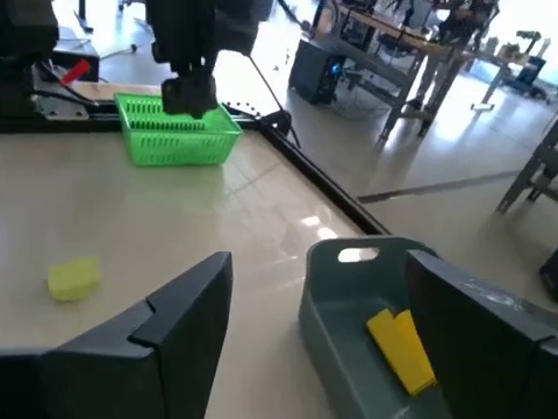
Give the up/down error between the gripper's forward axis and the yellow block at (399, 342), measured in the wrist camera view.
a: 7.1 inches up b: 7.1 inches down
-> b: 7.1 inches down
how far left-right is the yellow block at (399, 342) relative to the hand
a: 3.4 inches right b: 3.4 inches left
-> a: 3.4 inches right
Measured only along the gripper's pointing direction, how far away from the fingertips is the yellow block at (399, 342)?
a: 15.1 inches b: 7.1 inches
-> b: 7.1 inches
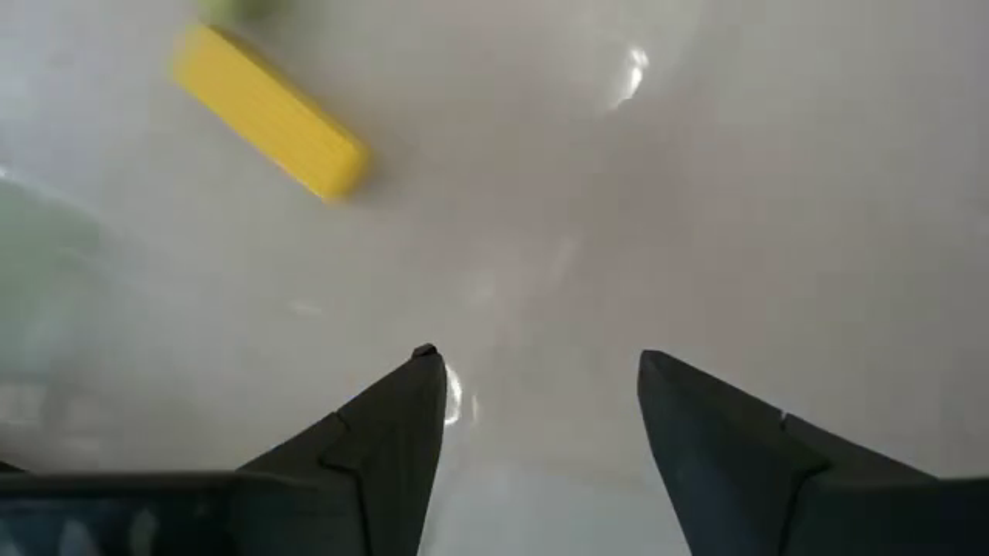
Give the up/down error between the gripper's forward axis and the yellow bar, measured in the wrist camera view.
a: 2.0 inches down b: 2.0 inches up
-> b: 2.0 inches up
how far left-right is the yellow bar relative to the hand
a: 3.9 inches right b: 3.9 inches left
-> b: 3.9 inches left
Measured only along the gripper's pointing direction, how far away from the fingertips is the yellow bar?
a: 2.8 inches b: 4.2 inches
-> b: 4.2 inches
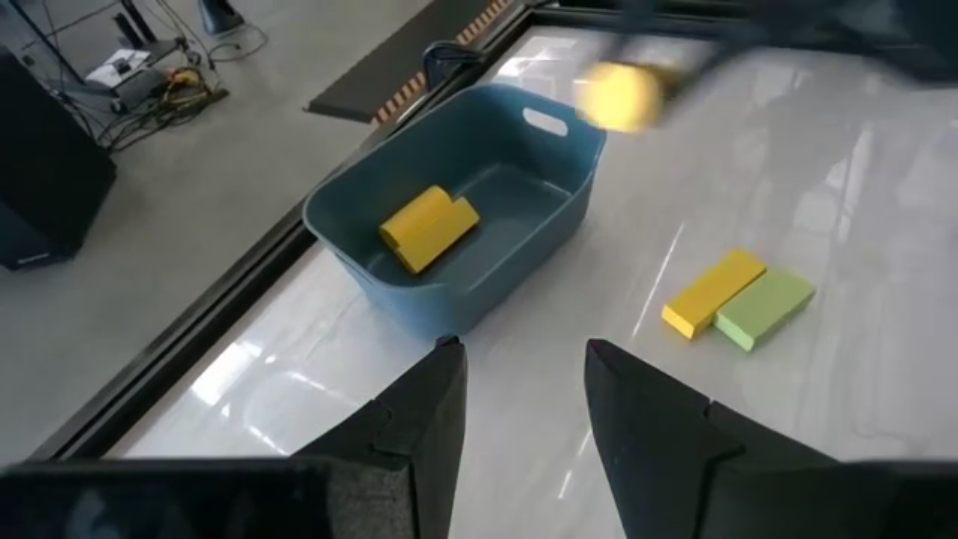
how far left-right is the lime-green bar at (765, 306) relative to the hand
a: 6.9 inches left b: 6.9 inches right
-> b: 6.9 inches right
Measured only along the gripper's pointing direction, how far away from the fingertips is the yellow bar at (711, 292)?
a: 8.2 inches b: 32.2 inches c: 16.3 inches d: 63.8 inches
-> a: 8.2 inches
